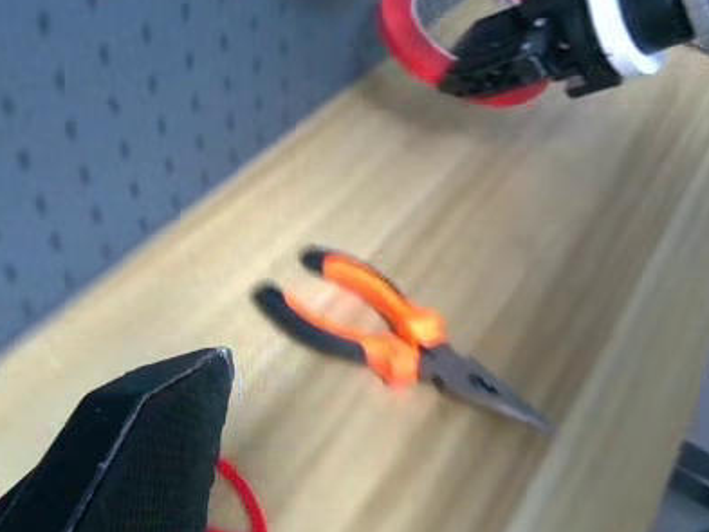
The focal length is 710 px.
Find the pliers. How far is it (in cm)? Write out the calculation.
Pixel: (408, 356)
Opposite edges: (391, 383), (427, 311)
Size in pixels = sqrt((427 - 391)^2 + (383 - 311)^2) = 80 px
True size: about 4.0 cm
Distance from the camera = focal length * true size / size in pixels = 710 * 4.0 / 80 = 35.5 cm
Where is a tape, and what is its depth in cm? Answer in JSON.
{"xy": [417, 53], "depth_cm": 43.7}
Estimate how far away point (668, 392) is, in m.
0.36
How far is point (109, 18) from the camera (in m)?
0.29
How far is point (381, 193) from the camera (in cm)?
43.1
